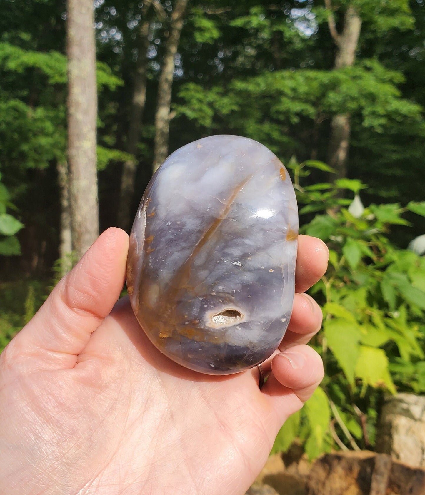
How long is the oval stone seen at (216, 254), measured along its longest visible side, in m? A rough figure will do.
Maybe 0.09m.
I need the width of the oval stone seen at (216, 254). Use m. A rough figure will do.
Roughly 0.06m.
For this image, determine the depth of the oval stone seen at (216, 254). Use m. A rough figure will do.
Estimated at 0.19m.
